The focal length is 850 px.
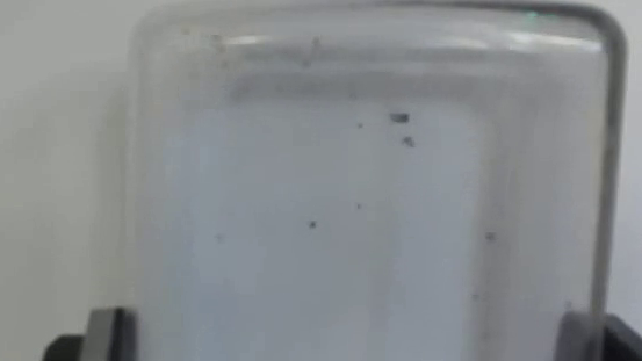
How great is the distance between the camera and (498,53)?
0.694 feet

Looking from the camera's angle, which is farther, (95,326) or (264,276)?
(264,276)

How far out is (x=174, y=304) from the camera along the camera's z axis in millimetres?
221

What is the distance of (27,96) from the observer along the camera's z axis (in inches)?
9.25

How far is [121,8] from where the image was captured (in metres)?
0.23

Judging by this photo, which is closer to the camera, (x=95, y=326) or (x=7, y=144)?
(x=95, y=326)

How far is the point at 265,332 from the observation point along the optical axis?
0.22m

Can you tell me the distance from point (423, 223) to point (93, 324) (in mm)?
100

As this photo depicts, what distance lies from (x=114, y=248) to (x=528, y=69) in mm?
119

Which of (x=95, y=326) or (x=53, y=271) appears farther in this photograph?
(x=53, y=271)

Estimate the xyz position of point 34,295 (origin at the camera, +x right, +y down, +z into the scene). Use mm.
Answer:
(-84, 34, 240)

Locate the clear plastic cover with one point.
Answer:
(367,237)

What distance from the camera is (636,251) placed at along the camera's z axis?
0.24 meters

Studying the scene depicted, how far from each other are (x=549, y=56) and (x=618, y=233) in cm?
5.7

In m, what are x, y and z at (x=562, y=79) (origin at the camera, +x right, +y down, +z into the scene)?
(0.055, -0.023, 0.214)

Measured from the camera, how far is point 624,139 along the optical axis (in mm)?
238

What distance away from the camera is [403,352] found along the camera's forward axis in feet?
0.73

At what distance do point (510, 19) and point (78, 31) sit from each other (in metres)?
0.11
